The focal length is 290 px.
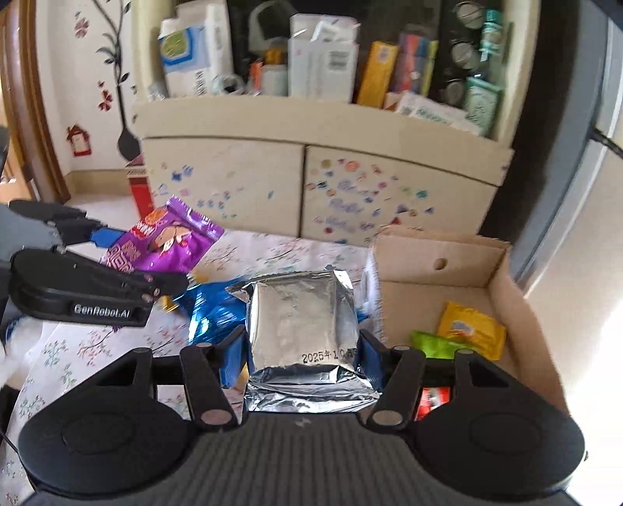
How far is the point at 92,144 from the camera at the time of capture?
908 millimetres

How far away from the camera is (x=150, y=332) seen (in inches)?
11.49

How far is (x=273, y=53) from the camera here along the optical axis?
304mm

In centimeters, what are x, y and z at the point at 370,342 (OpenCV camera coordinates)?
(2.7, 3.1, 11.4)

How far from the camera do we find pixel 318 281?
13.8cm

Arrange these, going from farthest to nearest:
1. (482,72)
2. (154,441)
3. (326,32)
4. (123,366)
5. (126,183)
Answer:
(126,183) → (482,72) → (326,32) → (123,366) → (154,441)

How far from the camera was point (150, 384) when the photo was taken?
64mm

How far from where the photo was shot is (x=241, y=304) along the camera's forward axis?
0.282 meters

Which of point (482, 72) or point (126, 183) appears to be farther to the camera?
point (126, 183)

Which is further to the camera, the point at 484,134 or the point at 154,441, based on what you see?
the point at 484,134

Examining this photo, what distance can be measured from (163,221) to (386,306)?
25.7cm

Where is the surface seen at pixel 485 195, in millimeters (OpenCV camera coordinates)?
(248, -97, 330)

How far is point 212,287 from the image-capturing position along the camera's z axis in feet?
0.956

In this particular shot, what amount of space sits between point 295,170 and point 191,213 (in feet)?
0.639

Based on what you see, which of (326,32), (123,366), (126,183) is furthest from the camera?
(126,183)

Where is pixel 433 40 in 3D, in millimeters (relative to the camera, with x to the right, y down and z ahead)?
(178, -308, 274)

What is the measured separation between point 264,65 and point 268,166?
14.2 cm

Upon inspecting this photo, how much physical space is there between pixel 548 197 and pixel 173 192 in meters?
0.575

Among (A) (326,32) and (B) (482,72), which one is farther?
(B) (482,72)

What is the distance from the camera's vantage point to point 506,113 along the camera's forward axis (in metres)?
0.265

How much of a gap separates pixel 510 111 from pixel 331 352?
370 millimetres

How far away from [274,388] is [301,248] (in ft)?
1.039

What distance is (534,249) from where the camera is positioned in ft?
1.058
